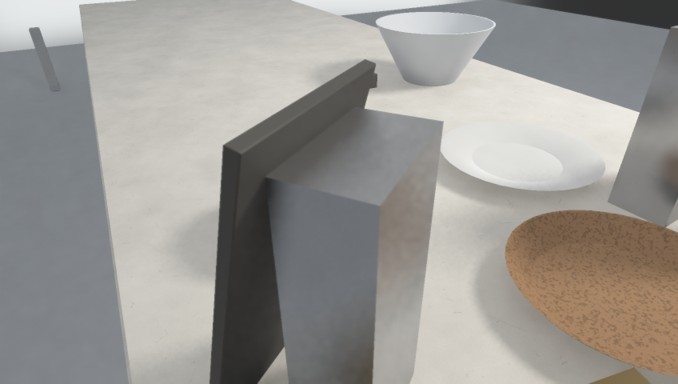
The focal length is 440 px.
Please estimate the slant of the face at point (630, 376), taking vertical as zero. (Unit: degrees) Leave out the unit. 90
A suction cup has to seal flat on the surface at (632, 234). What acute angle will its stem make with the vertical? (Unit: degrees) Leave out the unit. 42
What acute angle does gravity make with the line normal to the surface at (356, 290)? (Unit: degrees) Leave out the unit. 90
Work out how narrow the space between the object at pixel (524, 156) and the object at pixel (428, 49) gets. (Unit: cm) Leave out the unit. 14.7
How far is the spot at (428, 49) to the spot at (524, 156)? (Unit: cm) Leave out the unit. 22.6
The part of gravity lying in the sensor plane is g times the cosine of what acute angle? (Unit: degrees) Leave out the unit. 31
